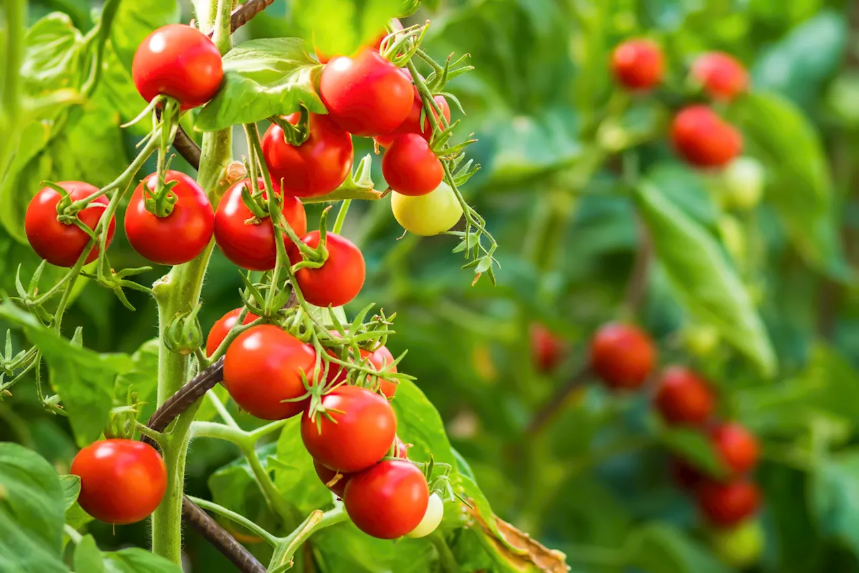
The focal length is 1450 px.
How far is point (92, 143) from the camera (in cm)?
58.8
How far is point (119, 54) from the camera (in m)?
0.580
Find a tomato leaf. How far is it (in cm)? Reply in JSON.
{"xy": [704, 277], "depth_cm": 80.5}
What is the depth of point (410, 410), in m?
0.567
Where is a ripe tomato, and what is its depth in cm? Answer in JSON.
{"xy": [119, 480], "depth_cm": 49.6}
